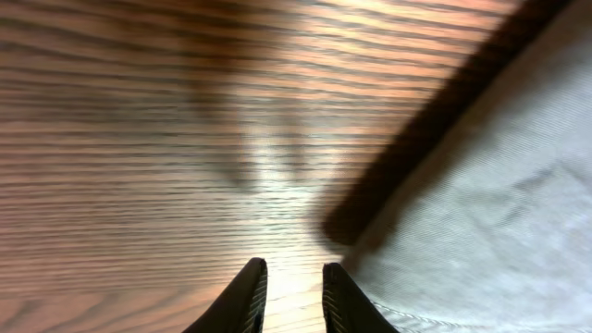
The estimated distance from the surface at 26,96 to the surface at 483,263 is 182mm.
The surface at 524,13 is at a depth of 83mm.
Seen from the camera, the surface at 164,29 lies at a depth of 73mm.
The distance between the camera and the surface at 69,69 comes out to 76mm.
